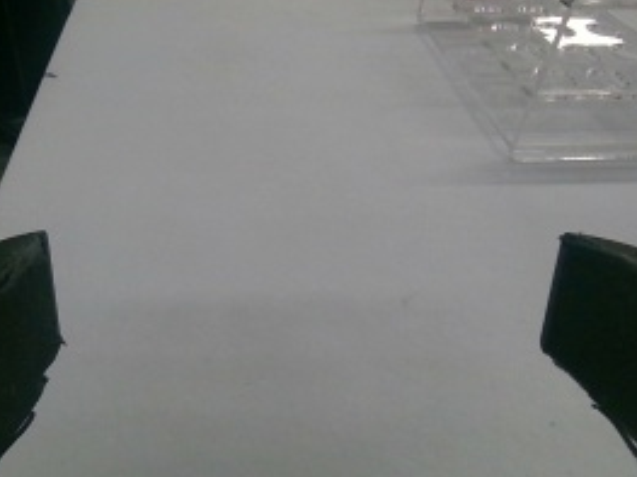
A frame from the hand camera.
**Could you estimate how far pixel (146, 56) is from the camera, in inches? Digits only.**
11.8

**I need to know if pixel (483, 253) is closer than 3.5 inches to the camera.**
nope

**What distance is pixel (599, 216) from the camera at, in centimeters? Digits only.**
23.0

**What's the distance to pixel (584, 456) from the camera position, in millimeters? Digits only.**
152

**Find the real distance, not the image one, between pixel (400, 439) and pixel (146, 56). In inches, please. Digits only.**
10.0

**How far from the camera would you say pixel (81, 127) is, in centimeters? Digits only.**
24.2

